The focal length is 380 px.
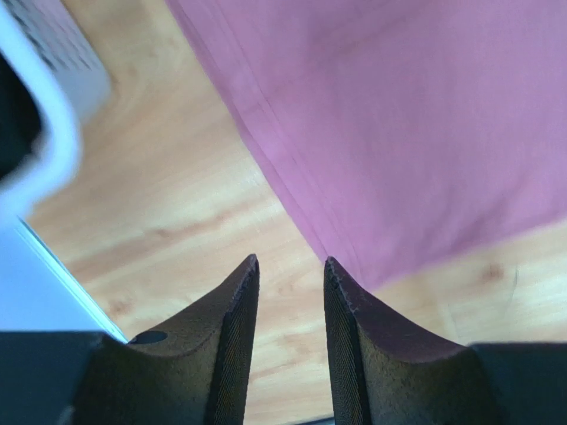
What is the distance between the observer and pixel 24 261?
1.184 feet

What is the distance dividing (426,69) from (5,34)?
8.45 inches

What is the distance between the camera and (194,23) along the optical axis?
0.244m

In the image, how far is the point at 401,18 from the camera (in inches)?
8.83

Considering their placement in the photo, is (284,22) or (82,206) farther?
(82,206)

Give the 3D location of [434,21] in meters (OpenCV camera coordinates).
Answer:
(0.089, -0.112, 0.222)

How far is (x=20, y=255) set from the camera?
0.358m

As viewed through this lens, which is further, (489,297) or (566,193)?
(489,297)

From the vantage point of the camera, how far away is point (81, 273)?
1.167ft

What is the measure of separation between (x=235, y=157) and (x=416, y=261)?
16.0 cm

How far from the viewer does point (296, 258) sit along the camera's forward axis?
0.313 meters

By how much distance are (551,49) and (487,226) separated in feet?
0.392

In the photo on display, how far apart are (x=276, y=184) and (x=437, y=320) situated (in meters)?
0.178

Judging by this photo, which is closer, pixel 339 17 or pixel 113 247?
pixel 339 17

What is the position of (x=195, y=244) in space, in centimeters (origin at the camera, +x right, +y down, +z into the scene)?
(-7.3, 2.6, 32.1)

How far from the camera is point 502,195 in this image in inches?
10.32

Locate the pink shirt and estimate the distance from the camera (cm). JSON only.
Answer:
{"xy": [459, 115], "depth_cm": 24.3}

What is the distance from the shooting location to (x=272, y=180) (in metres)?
0.284
